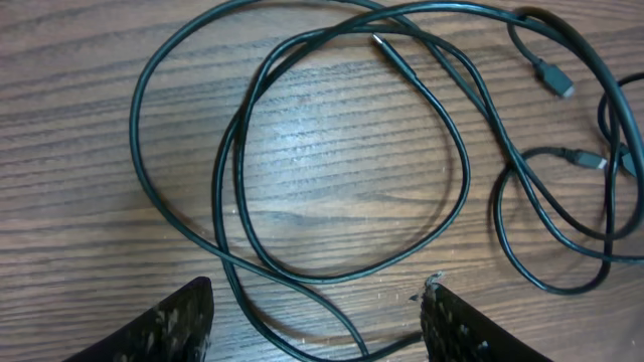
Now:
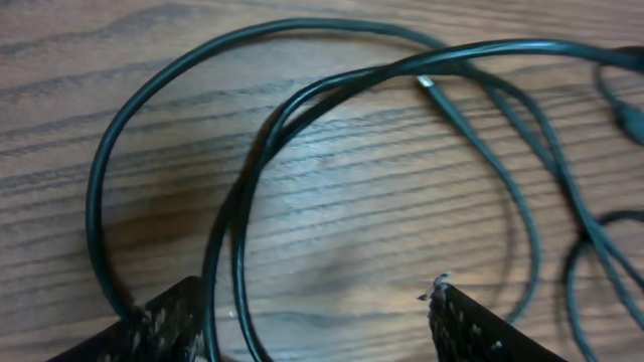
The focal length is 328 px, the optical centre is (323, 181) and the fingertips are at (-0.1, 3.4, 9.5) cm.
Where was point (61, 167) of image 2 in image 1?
[111, 98]
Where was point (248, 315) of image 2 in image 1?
[247, 213]
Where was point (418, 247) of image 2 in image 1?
[376, 168]
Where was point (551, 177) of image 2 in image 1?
[483, 118]
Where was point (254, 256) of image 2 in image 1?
[250, 169]
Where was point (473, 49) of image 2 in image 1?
[403, 8]
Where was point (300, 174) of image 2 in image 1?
[284, 109]
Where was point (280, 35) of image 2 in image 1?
[267, 3]
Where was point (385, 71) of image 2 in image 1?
[343, 26]
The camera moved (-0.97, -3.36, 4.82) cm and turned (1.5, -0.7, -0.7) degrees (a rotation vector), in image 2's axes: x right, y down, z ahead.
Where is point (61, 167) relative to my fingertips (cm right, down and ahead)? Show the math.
In image 1: (111, 98)
Lens distortion: small
Without the rotation = (111, 98) rotated by (-1.5, 0.7, 0.7) degrees = (119, 105)
Shift in y = 105 − 167 = -62 px
Pixels from centre = 105 − 181 = -76 px
Depth = (focal length × move down − pixels from centre × move ahead) / shift = (328 × (-3.36) − (-76) × 4.82) / (-62) = (-1102.08 − (-366.32)) / (-62) = -735.76 / (-62) = 11.9 cm
Right of the camera = (x − centre x) × depth / focal length = (61 − 323) × 11.9 / 328 = -9.5 cm
Down from the camera = (y − centre y) × depth / focal length = (167 − 181) × 11.9 / 328 = -0.5 cm
Offset = (right, down, depth) − fingertips = (-9.5, -0.5, 11.9) − (-0.1, 3.4, 9.5) = (-9.4, -3.9, 2.4) cm
Between the fingers? no
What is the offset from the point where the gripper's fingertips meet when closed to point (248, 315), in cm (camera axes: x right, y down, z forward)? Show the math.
In image 1: (247, 213)
Lens distortion: small
Without the rotation = (247, 213) rotated by (-1.5, 0.7, 0.7) degrees = (251, 221)
Shift in y = 221 − 315 = -94 px
Pixels from centre = 221 − 181 = 40 px
Depth = (focal length × move down − pixels from centre × move ahead) / shift = (328 × (-3.36) − 40 × 4.82) / (-94) = (-1102.08 − 192.8) / (-94) = -1294.88 / (-94) = 13.8 cm
Right of the camera = (x − centre x) × depth / focal length = (248 − 323) × 13.8 / 328 = -3.2 cm
Down from the camera = (y − centre y) × depth / focal length = (315 − 181) × 13.8 / 328 = 5.6 cm
Offset = (right, down, depth) − fingertips = (-3.2, 5.6, 13.8) − (-0.1, 3.4, 9.5) = (-3.1, 2.2, 4.3) cm
Between the fingers? no
